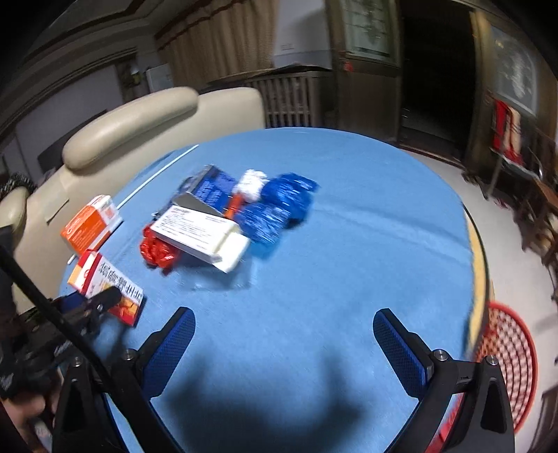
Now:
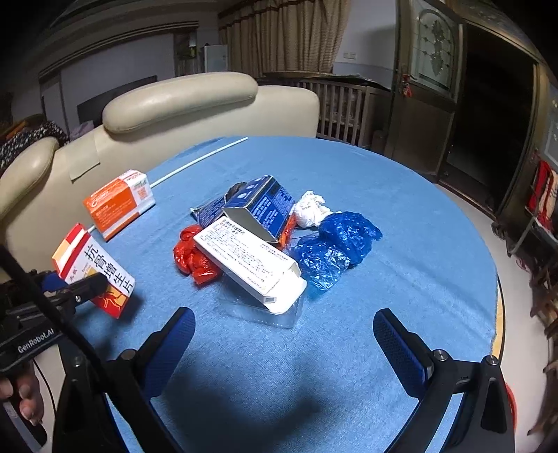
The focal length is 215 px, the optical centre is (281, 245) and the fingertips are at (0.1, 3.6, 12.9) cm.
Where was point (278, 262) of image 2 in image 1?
[219, 226]
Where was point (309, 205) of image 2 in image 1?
[250, 180]
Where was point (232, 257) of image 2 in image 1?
[181, 233]
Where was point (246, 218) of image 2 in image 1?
[192, 201]
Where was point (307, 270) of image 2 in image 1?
[248, 229]
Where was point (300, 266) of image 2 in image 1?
[241, 226]
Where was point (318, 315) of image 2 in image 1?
[269, 268]
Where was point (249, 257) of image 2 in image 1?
[195, 229]
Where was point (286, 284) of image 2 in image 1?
[230, 244]
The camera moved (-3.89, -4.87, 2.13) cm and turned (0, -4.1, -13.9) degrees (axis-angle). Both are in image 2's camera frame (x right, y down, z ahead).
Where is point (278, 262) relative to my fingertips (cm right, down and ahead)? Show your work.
Same point in image 1: (219, 226)
Lens distortion: small
With the camera's turn undone = (219, 226) rotated by (0, 4.1, 13.9) degrees = (241, 214)
Disparity in y = 214 - 262 = -48 px
Pixels from centre = 214 - 245 = -31 px
Depth = (focal length * move down - pixels from centre * move ahead) / disparity = (215 * (-4.87) - (-31) * 2.13) / (-48) = (-1047.05 - (-66.03)) / (-48) = -981.02 / (-48) = 20.4 cm
Right of the camera = (x - centre x) * depth / focal length = (278 - 281) * 20.4 / 215 = -0.3 cm
Down from the camera = (y - centre y) * depth / focal length = (262 - 245) * 20.4 / 215 = 1.6 cm
Offset = (right, down, depth) - fingertips = (-0.3, 1.6, 20.4) - (0.1, 3.6, 12.9) = (-0.4, -2.0, 7.5) cm
Would the fingertips close on that exact spot? no
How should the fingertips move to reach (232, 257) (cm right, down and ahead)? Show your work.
Same point in image 1: (181, 233)
Lens distortion: too large to triangulate
Depth ~ 20.0 cm
Right of the camera = (x - centre x) * depth / focal length = (232 - 281) * 20.0 / 215 = -4.6 cm
Down from the camera = (y - centre y) * depth / focal length = (257 - 245) * 20.0 / 215 = 1.1 cm
Offset = (right, down, depth) - fingertips = (-4.6, 1.1, 20.0) - (0.1, 3.6, 12.9) = (-4.7, -2.5, 7.1) cm
Would the fingertips close on that exact spot? no
